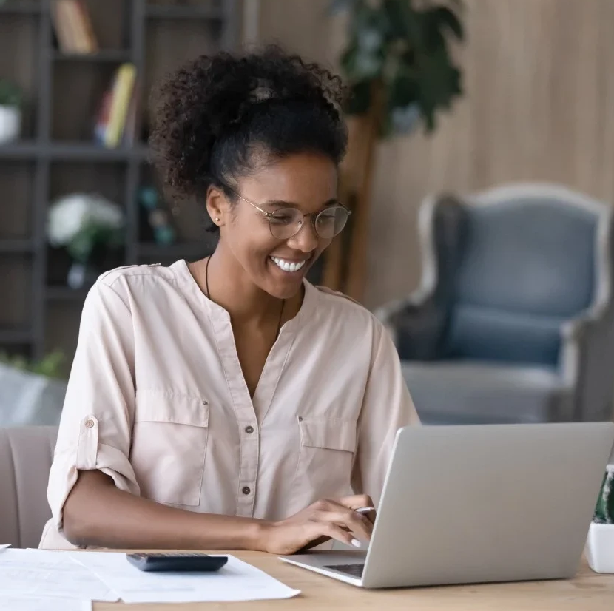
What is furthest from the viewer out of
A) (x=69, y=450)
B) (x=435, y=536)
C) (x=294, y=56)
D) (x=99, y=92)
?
(x=99, y=92)

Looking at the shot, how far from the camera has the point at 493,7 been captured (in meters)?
12.0

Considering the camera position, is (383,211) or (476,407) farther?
(383,211)

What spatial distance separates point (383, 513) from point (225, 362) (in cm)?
112

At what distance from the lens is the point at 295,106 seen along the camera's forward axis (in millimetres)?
3514

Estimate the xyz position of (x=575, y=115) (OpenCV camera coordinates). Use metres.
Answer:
(1.44, -1.02, 12.14)

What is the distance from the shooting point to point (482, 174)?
12.1 m

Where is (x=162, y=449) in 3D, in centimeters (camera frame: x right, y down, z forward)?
(-21, 21, 327)

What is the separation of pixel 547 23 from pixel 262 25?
1.67 metres

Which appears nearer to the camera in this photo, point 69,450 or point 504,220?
point 69,450

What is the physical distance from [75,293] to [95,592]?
7.97m

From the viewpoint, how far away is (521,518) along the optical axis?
2.48m

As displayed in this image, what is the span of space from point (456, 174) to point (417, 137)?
1.01 ft

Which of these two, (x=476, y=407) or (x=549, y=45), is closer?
(x=476, y=407)

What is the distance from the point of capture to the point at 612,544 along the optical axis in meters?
2.72

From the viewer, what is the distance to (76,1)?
9.97 m

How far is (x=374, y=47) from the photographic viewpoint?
9.52 meters

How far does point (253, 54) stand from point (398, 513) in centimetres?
151

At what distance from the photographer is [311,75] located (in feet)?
12.1

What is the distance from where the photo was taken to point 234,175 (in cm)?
344

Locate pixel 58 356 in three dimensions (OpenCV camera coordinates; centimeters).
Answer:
(-102, 21, 928)

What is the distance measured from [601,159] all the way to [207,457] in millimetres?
9117

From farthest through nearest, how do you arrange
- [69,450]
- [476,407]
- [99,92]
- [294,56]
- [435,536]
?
[99,92]
[476,407]
[294,56]
[69,450]
[435,536]
